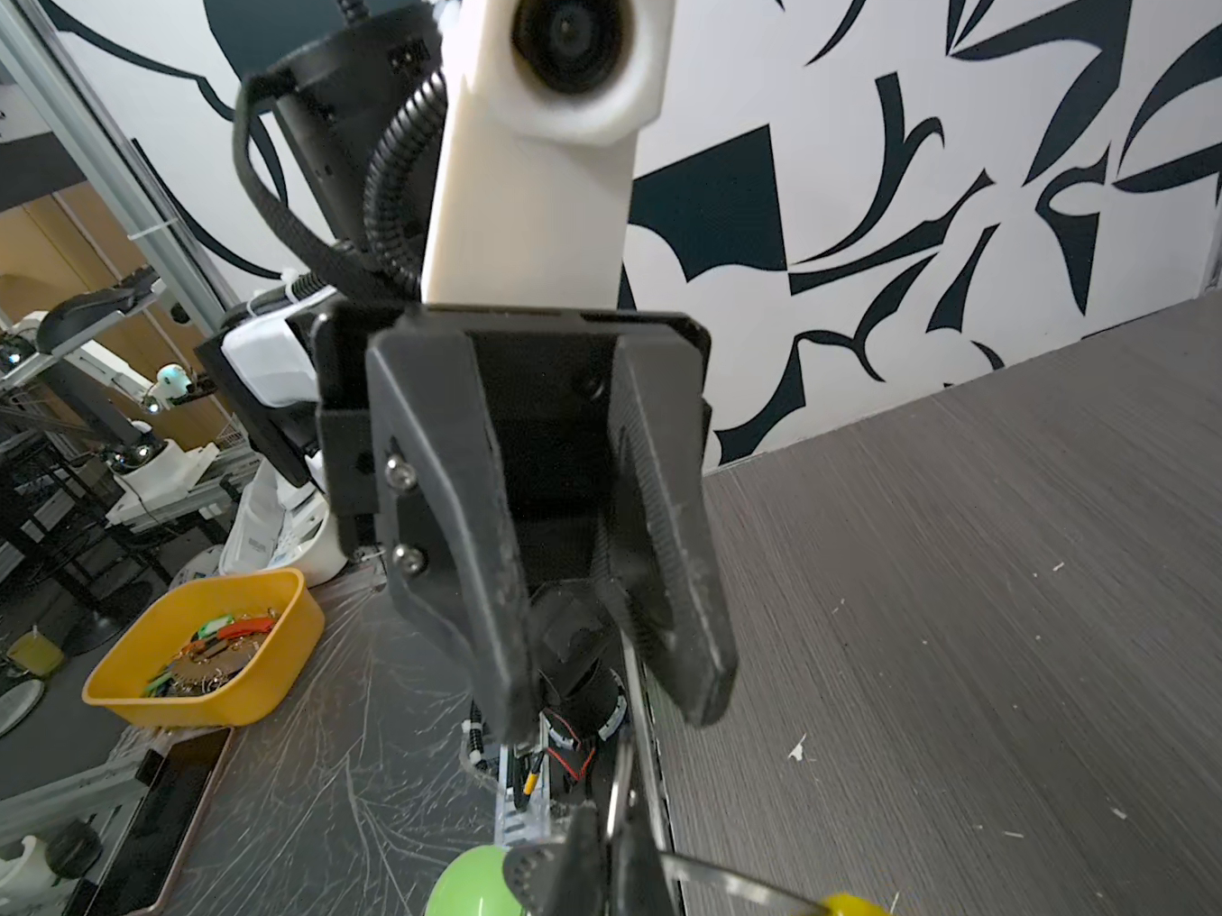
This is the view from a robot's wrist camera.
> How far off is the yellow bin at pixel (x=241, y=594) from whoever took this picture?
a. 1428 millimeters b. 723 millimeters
b
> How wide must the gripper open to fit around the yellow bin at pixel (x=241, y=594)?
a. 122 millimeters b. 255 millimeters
b
